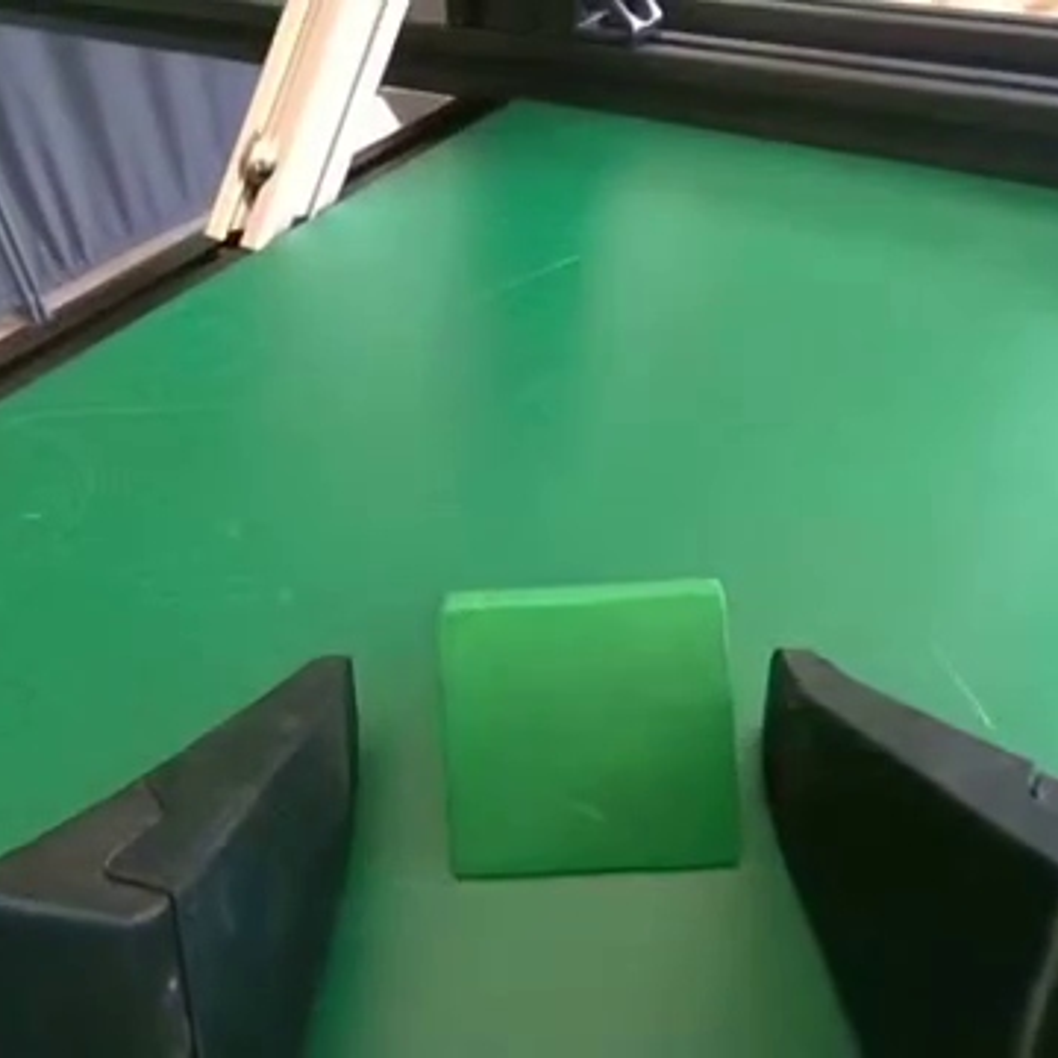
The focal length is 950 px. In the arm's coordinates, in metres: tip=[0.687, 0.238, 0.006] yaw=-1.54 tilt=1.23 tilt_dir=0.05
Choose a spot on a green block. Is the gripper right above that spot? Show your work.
Green block: at (586, 724)
Going straight down, the gripper lands at: (572, 690)
Error right in the picture ≈ 0.001 m
Error up in the picture ≈ -0.008 m
Picture right, in the arm's axes = (cos(yaw), sin(yaw)) = (cos(-1.54), sin(-1.54)) = (0.031, -1.000)
Picture up, in the arm's axes = (-sin(yaw), cos(yaw)) = (1.000, 0.031)
Move = error right × picture right + error up × picture up = 0.001 × (0.031, -1.000) + (-0.008) × (1.000, 0.031) = (-0.008, -0.001) m
New position = tip + move = (0.687, 0.238) + (-0.008, -0.001) = (0.679, 0.237) m
Distance to move = √((-0.008)² + (-0.001)²) = 0.008 m
Lined up (within 0.02 m)? 0.008 < 0.02, so yes
